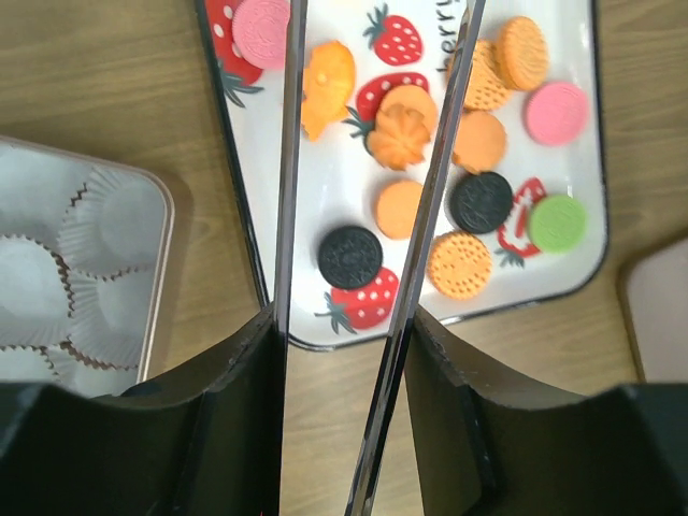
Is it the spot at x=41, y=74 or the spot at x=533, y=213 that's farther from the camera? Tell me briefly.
The spot at x=533, y=213, I'd say.

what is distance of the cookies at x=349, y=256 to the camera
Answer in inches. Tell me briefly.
Estimated at 11.5 in.

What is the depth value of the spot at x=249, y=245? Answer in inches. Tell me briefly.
11.0 in from the camera.

